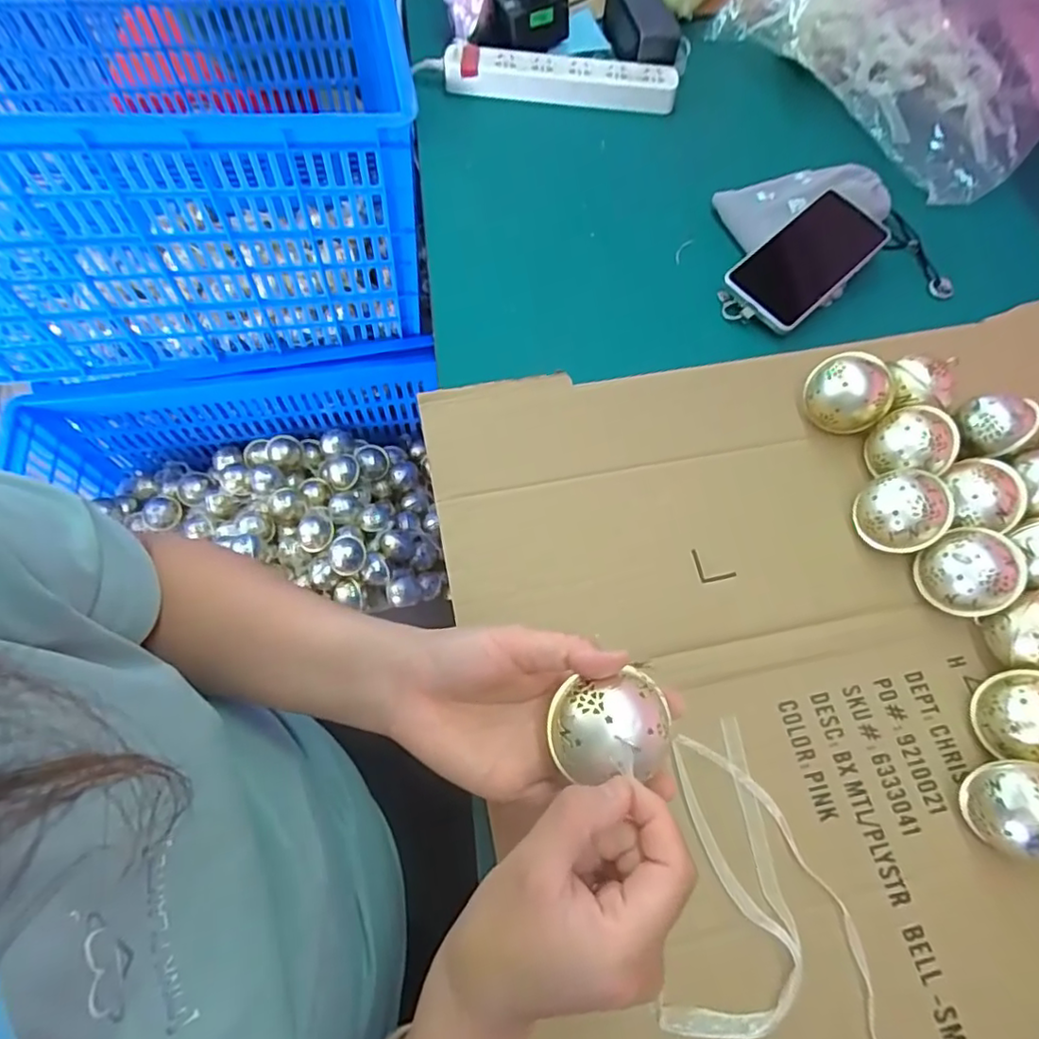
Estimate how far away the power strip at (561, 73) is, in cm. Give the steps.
Edge pixels: (442, 67), (676, 91)
True span ≈ 25.8 cm
Apparent span = √((676 - 442)² + (91 - 67)²) = 235 px
Focal length ≈ 600 px
Depth = focal length × true span / apparent span = 600 × 25.8 / 235 = 65.9 cm
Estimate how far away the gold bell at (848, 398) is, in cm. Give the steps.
Edge pixels: (801, 393), (895, 393)
True span ≈ 7.4 cm
Apparent span = 895 - 801 = 94 px
Depth = focal length × true span / apparent span = 600 × 7.4 / 94 = 47.2 cm
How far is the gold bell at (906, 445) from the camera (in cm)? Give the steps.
Edge pixels: (864, 441), (960, 440)
True span ≈ 7.2 cm
Apparent span = √((960 - 864)² + (441 - 440)²) = 96 px
Depth = focal length × true span / apparent span = 600 × 7.2 / 96 = 45.0 cm
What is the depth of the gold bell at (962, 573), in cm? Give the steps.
Edge pixels: (912, 573), (1027, 573)
True span ≈ 7.9 cm
Apparent span = 1027 - 912 = 115 px
Depth = focal length × true span / apparent span = 600 × 7.9 / 115 = 41.2 cm
